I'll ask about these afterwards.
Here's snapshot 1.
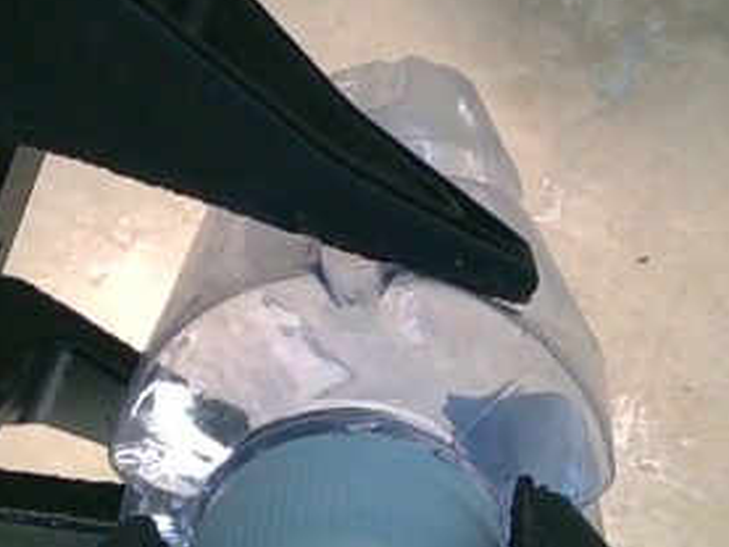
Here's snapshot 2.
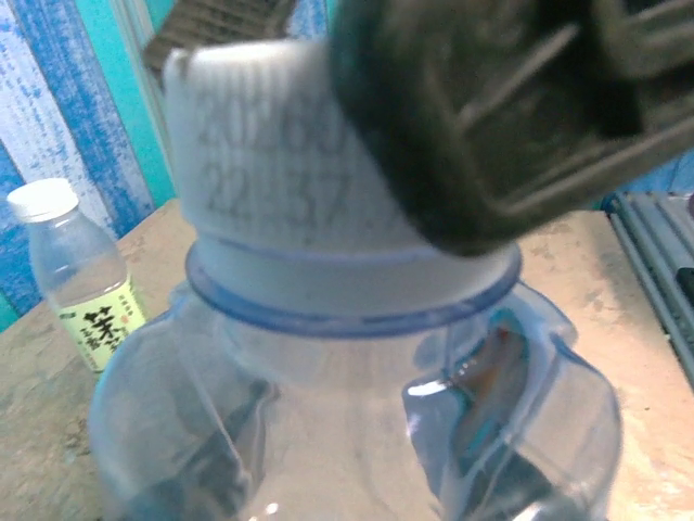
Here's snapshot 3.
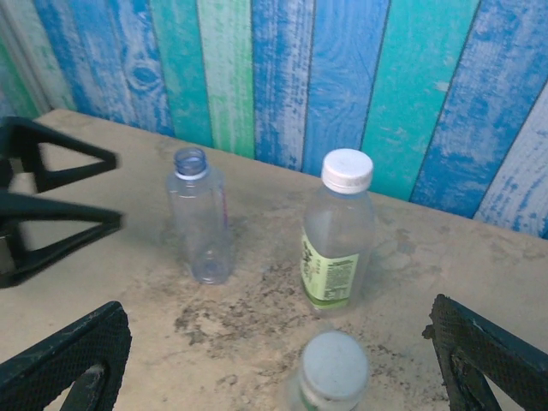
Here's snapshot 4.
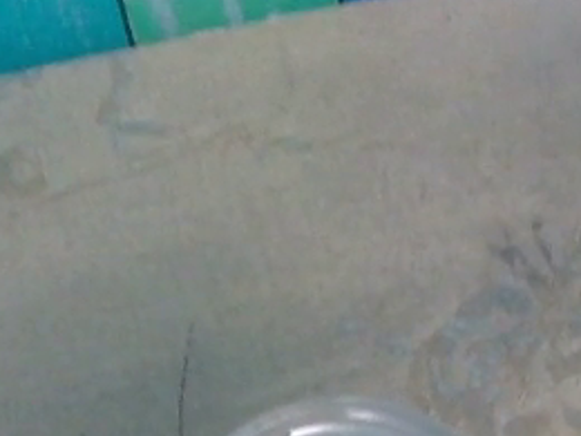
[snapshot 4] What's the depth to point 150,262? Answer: 31.0 centimetres
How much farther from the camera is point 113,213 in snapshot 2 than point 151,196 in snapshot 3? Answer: 11.5 centimetres
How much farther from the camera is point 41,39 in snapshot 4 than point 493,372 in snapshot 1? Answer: 28.0 centimetres
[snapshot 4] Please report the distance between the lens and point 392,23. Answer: 38.4 centimetres
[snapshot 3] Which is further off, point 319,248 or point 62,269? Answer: point 62,269
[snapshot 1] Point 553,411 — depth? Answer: 11.6 centimetres
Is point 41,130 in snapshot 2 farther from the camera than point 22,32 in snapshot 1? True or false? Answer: true
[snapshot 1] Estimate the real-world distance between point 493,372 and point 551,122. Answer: 21.9 centimetres
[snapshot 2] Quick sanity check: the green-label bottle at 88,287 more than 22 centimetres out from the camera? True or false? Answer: true
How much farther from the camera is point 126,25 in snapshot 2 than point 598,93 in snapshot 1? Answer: 33.8 centimetres
